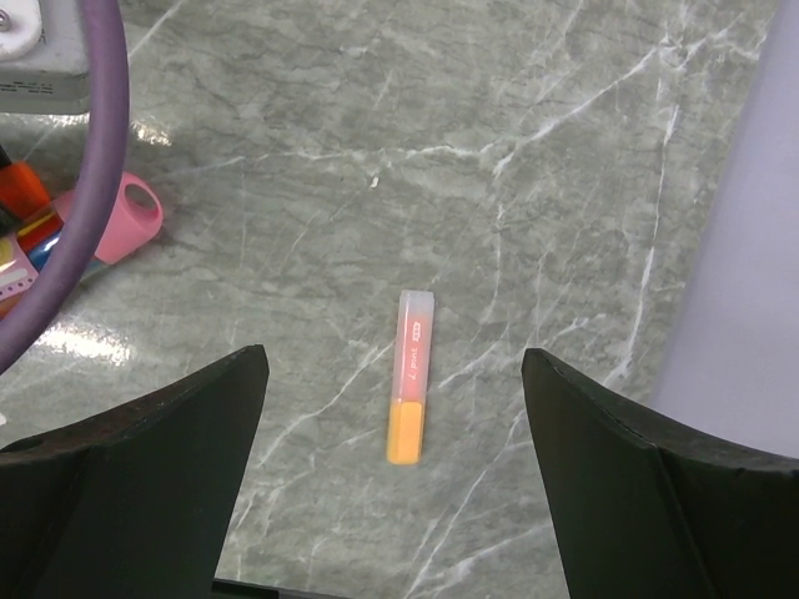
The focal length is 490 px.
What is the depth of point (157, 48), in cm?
28.6
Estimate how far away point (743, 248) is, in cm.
37.5
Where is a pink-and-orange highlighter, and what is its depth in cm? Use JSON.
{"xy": [417, 305], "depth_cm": 32.3}
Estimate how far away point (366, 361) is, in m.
0.331
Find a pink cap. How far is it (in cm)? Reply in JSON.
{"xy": [134, 224], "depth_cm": 26.0}
